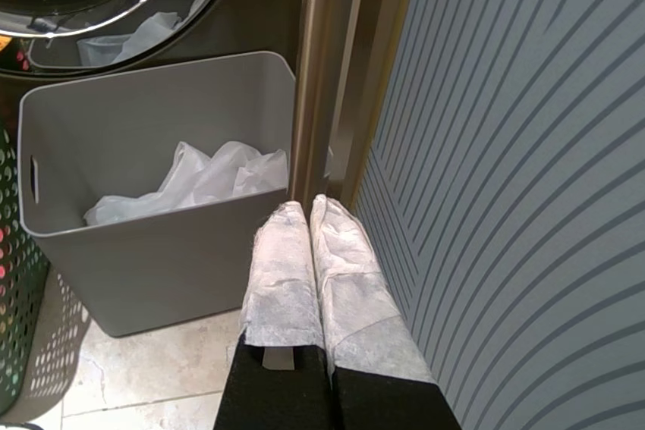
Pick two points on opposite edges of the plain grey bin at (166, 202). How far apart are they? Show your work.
Actual size ≈ 37.0 cm
Opposite edges: (145, 70), (185, 320)
Apparent size = √((185 − 145)² + (320 − 70)²) = 253 px
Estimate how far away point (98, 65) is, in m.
0.665
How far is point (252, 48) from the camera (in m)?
0.711
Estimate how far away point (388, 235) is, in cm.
38.8
